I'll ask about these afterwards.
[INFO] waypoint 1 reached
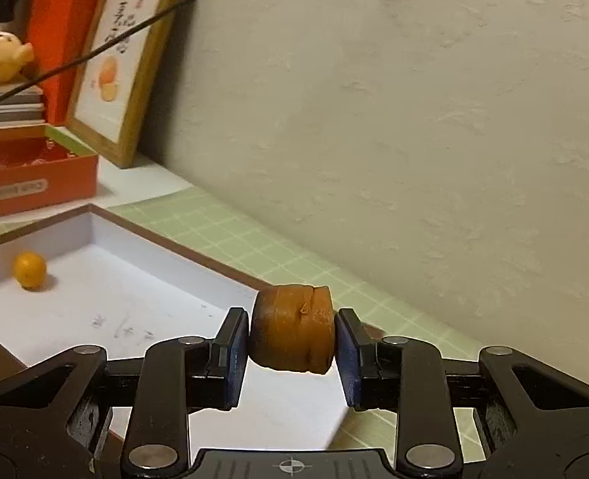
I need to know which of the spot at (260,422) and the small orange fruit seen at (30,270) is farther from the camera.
The small orange fruit seen at (30,270), I'd say.
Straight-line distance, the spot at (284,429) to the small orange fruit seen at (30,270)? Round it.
The distance is about 26 cm.
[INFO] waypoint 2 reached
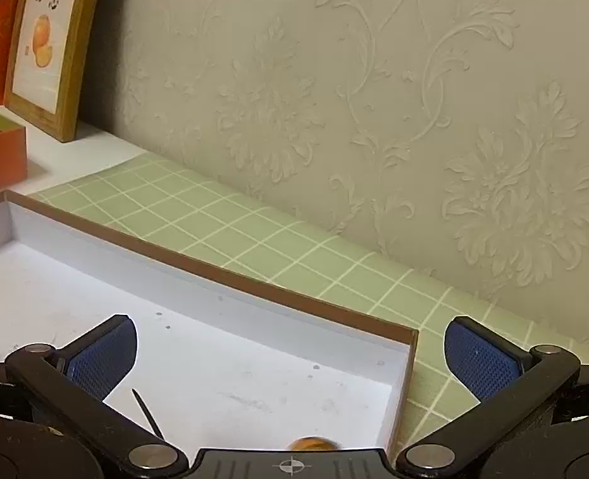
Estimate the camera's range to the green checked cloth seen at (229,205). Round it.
It's 45 cm away.
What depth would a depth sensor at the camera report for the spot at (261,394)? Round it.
About 26 cm from the camera.
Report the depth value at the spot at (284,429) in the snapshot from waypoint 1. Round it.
32 cm or so.
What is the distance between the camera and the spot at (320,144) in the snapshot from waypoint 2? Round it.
Roughly 45 cm.
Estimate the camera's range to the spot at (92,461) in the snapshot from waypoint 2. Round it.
About 6 cm.
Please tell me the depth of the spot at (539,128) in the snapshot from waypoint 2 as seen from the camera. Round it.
I'd estimate 33 cm.
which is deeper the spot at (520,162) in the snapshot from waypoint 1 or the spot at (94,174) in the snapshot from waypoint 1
The spot at (94,174) in the snapshot from waypoint 1, it's more distant.
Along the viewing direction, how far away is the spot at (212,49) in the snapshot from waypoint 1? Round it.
67 cm or so.
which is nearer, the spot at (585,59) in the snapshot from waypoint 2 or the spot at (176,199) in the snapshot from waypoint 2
That's the spot at (585,59) in the snapshot from waypoint 2.
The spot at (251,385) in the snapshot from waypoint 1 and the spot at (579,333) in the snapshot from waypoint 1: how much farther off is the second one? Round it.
That's about 7 cm.
